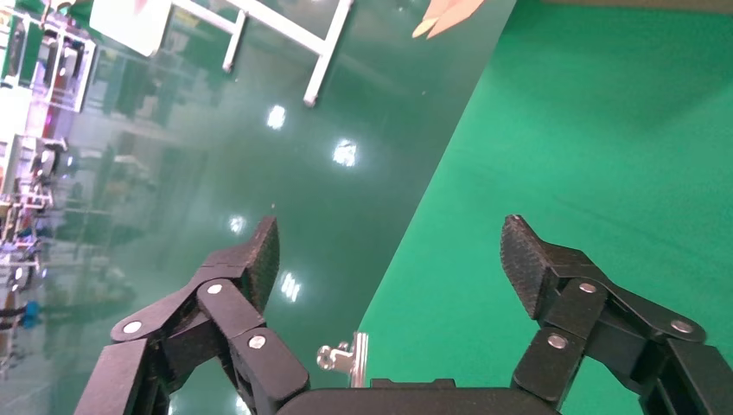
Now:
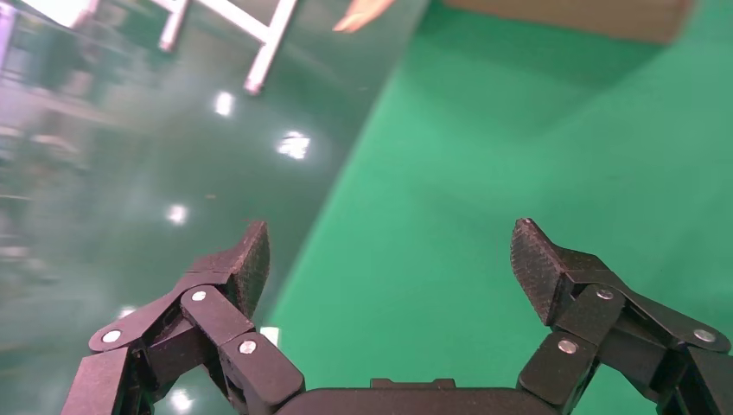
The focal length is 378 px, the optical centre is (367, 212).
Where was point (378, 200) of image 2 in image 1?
[469, 208]
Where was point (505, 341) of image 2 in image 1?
hidden
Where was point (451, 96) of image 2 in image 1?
[549, 97]
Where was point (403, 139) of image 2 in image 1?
[495, 145]
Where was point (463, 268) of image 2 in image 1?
hidden
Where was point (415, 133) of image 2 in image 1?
[509, 138]
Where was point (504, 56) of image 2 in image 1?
[612, 50]
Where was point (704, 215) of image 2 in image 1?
out of view
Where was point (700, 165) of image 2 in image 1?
out of view
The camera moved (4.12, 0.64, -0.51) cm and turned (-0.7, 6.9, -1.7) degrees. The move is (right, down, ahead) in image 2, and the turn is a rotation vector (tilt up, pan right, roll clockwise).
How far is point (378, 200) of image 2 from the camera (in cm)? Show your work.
Same point in image 1: (469, 208)
Lens distortion: small
Without the rotation = (469, 208) rotated by (0.7, -6.9, 1.7) degrees = (422, 206)
Shift in x = 422 - 378 = 44 px
Pixels from centre = 422 - 367 = 55 px
Depth = (focal length × move right - pixels from centre × move ahead) / shift = (378 × 4.12 - 55 × (-0.51)) / 44 = (1557.36 - (-28.05)) / 44 = 1585.41 / 44 = 36.0 cm
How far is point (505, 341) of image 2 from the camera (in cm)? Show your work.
Same point in image 1: hidden, so can't triangulate
Estimated depth ≈ 27.9 cm
